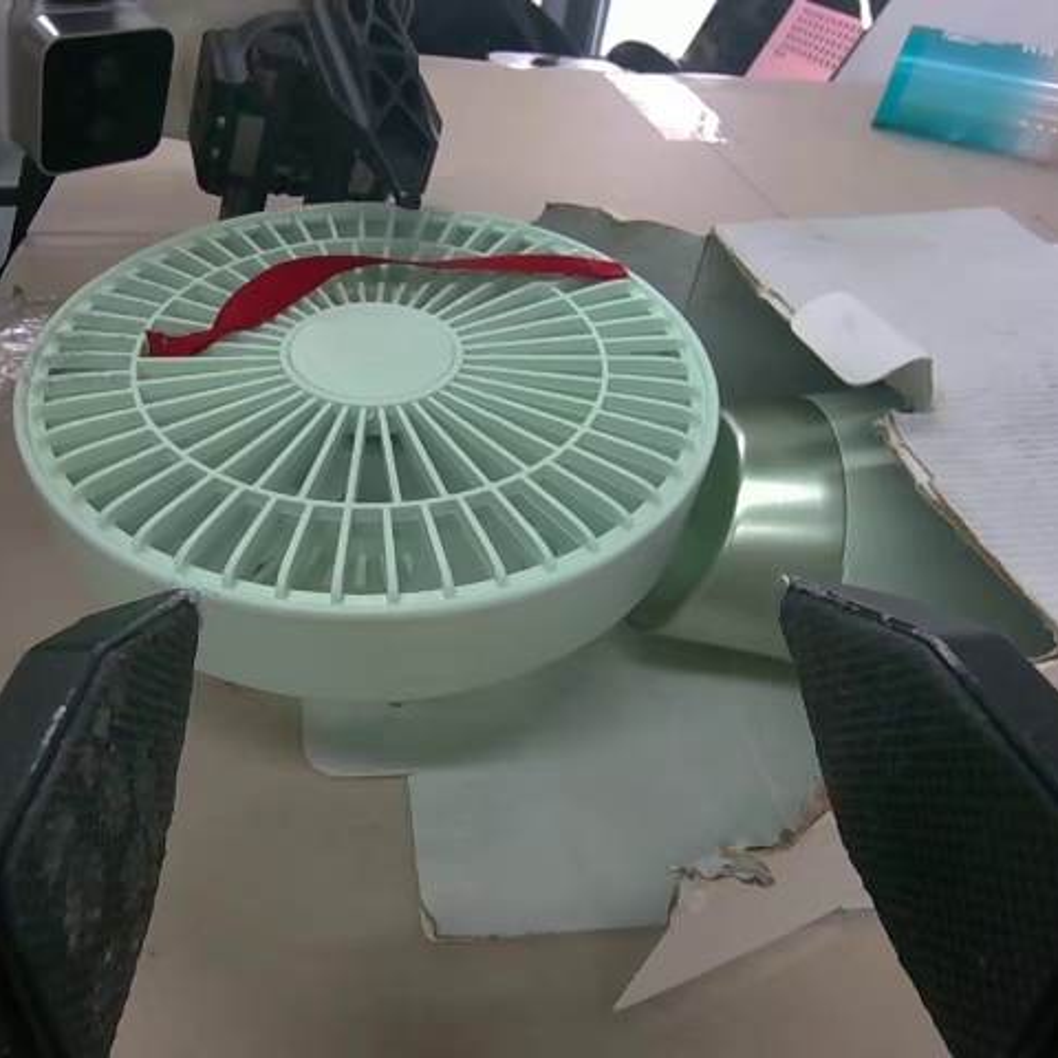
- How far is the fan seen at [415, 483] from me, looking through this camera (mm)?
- 153 mm
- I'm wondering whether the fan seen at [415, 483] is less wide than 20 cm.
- yes
